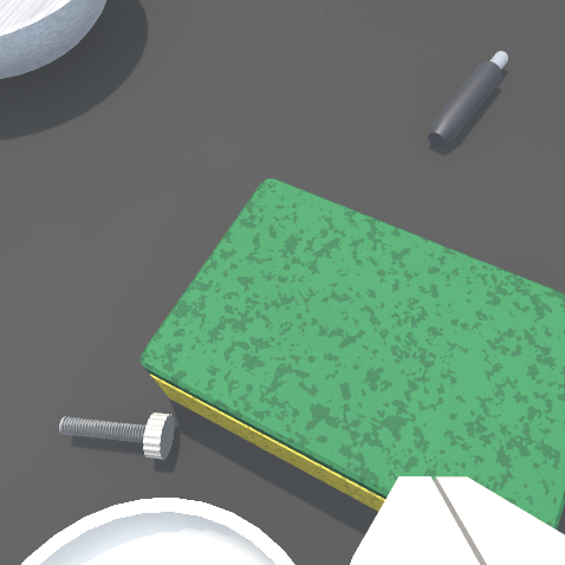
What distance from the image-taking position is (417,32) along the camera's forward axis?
231 mm

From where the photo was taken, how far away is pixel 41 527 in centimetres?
14.5

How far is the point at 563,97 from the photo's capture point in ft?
0.682

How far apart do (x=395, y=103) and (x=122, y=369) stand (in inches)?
5.52

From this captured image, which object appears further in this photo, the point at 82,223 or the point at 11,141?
the point at 11,141

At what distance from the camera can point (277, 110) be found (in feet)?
0.702

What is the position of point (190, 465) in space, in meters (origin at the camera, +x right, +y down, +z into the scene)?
(-0.025, 0.050, 0.150)

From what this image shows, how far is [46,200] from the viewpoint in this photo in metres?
0.199

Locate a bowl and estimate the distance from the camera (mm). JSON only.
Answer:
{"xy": [19, 2], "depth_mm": 251}

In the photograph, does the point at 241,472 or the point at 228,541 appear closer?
the point at 228,541

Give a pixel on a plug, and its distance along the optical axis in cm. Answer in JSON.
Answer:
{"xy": [467, 101], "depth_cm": 19.7}

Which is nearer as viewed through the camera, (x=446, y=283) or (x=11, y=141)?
(x=446, y=283)

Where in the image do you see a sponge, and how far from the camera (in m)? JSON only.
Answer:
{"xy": [383, 355], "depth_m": 0.132}

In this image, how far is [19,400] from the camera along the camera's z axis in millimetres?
163

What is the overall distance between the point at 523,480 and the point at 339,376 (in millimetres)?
46

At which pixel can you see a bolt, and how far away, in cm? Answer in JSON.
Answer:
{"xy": [149, 435], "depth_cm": 14.3}

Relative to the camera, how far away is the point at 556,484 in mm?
115

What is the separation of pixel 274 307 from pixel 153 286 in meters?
0.056

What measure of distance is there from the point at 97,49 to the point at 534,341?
0.210 meters

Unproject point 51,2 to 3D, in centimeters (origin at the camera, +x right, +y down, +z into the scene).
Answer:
(-10.2, -12.4, 24.9)

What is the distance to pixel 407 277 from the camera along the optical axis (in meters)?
0.142
